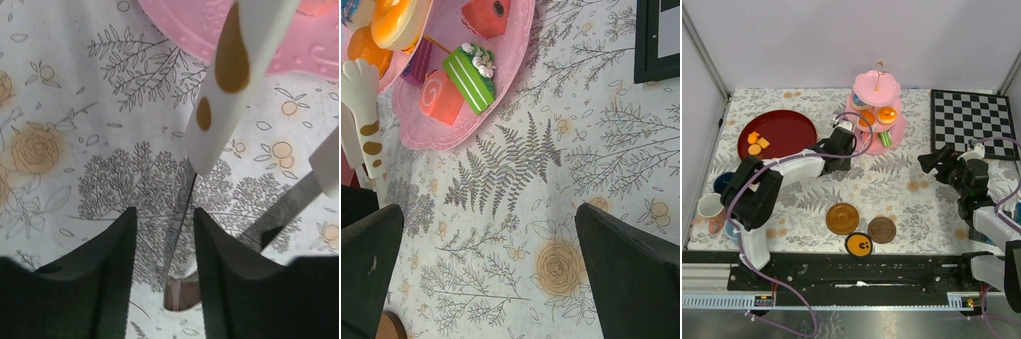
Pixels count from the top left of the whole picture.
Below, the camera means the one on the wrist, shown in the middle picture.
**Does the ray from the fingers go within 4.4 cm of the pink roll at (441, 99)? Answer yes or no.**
no

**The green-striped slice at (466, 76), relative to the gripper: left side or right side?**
Left, that's it.

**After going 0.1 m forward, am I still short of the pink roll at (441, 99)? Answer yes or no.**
yes

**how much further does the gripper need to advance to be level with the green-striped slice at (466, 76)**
8.1 in in the pointing direction.

